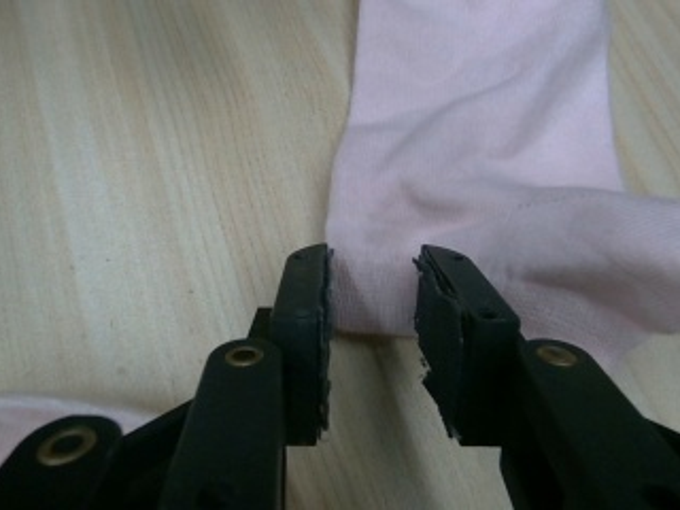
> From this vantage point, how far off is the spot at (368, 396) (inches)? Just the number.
4.3
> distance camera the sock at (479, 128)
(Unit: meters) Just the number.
0.126
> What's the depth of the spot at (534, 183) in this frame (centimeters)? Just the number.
11.0
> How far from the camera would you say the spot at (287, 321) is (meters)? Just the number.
0.070
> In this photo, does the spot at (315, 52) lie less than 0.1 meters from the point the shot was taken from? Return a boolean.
false
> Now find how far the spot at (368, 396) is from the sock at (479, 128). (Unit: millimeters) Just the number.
77
